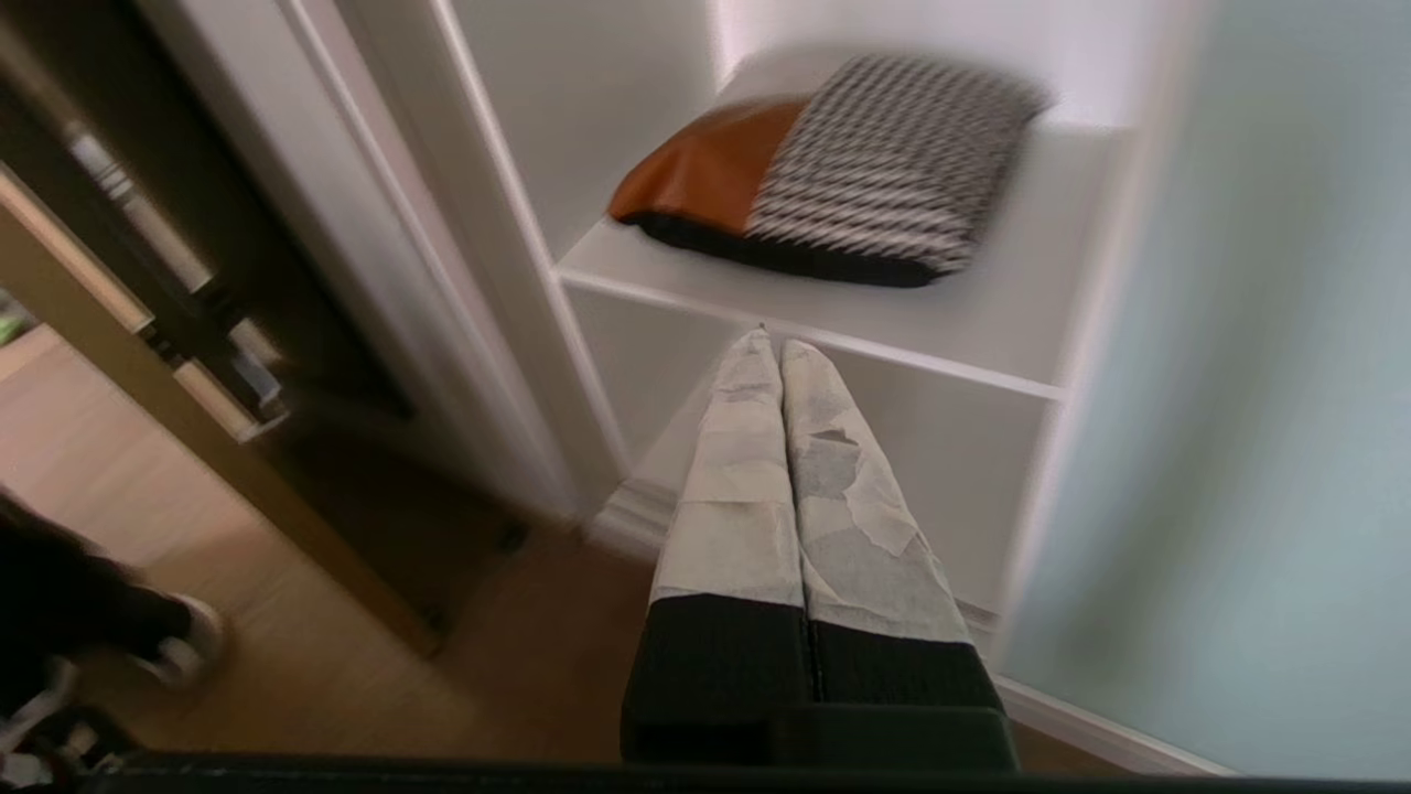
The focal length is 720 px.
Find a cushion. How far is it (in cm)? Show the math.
Pixel: (835, 185)
Endpoints: (677, 134), (1000, 190)
Span in the image = sqrt((1000 - 677)^2 + (190 - 134)^2) = 328 px
Real span: about 35.0 cm
Distance from the camera = focal length * real span / span in the image = 720 * 35.0 / 328 = 76.8 cm
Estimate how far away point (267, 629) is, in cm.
126.9
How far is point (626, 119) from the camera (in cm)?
92.9
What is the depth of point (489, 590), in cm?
120.2
